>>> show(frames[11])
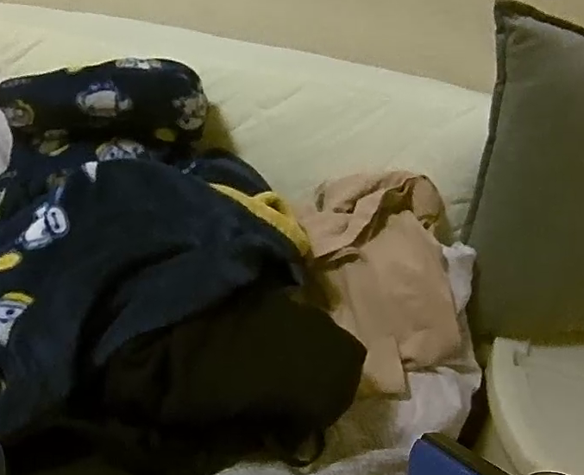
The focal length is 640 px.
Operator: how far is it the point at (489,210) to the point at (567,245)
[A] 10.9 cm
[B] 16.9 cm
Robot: A
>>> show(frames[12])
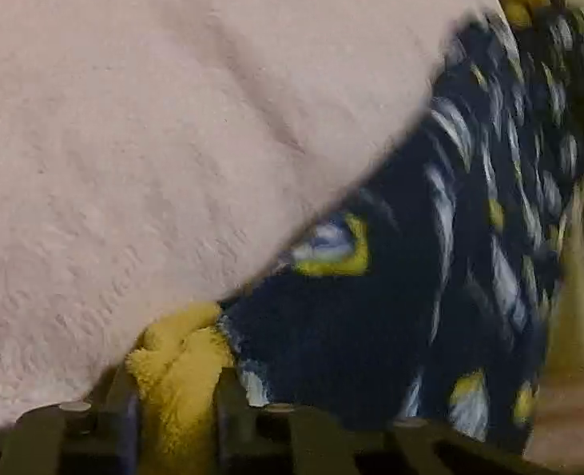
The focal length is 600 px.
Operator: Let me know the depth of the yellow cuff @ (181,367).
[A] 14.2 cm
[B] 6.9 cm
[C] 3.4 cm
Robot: A
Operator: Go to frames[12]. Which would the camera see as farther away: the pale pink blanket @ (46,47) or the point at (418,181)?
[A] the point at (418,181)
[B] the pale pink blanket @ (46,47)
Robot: A
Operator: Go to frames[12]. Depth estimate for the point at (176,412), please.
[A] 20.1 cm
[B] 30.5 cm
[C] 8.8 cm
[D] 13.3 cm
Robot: D
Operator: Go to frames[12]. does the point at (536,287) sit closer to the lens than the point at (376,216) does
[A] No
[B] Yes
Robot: A
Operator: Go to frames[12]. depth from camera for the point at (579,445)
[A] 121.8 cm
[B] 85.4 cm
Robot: A
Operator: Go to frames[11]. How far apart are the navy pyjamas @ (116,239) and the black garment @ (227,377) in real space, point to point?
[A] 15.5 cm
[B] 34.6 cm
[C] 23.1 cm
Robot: A
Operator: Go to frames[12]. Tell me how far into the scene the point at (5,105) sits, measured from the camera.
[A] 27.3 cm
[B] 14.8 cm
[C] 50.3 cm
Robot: B
